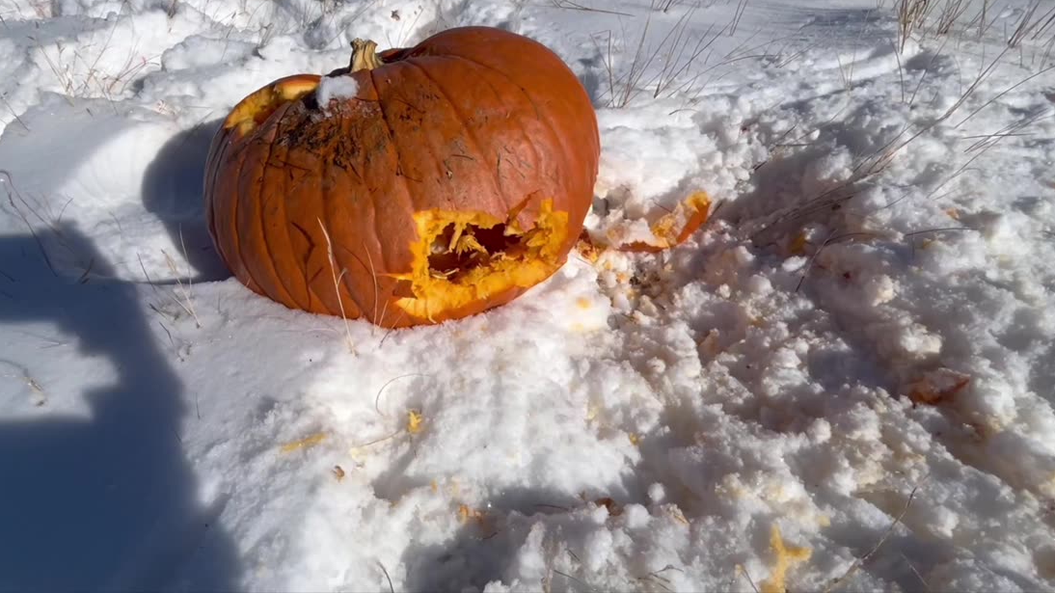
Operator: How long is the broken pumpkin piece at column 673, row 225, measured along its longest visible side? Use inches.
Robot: Approximately 3.8 inches
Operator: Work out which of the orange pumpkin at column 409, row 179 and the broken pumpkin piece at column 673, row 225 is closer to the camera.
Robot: The orange pumpkin
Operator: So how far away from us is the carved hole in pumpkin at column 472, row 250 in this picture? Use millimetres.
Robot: Approximately 666 millimetres
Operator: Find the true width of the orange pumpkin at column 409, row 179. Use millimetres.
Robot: Approximately 340 millimetres
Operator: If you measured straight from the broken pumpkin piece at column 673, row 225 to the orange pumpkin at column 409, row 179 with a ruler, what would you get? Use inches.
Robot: Approximately 11.5 inches
